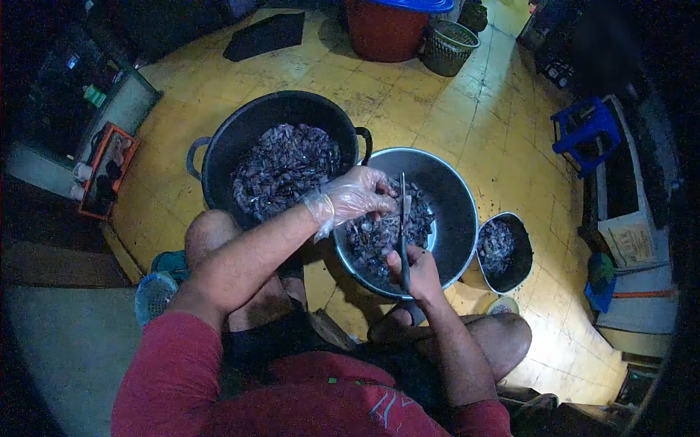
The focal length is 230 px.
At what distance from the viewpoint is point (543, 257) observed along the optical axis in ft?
2.451

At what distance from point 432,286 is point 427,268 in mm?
32

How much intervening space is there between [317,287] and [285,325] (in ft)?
1.097

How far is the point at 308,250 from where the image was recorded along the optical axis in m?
0.769

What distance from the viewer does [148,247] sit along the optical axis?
0.756 m

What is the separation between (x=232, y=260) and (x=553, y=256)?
1.310m

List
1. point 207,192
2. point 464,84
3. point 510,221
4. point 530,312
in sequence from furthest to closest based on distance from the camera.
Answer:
point 464,84 → point 530,312 → point 510,221 → point 207,192

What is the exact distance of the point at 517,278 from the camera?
599mm

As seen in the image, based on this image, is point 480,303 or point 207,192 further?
point 480,303

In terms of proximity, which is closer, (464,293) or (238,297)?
(238,297)

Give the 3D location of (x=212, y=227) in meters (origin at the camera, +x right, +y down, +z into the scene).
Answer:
(-0.215, -0.005, 0.323)

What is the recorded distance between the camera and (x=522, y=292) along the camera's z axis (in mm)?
735

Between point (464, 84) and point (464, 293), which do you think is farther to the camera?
point (464, 84)

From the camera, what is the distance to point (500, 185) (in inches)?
31.49

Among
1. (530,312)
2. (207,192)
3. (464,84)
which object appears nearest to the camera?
(207,192)

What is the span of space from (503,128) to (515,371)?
1.212 metres

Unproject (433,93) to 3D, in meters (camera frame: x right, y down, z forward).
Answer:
(0.432, -0.662, 0.870)

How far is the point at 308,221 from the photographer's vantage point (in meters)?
0.306

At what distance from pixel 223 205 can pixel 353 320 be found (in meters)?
0.550

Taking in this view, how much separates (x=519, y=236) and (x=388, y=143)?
0.605 m

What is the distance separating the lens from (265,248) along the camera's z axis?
278 millimetres

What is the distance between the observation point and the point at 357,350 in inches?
28.96

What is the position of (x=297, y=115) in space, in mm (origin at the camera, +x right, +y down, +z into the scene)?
(-143, -352, 609)
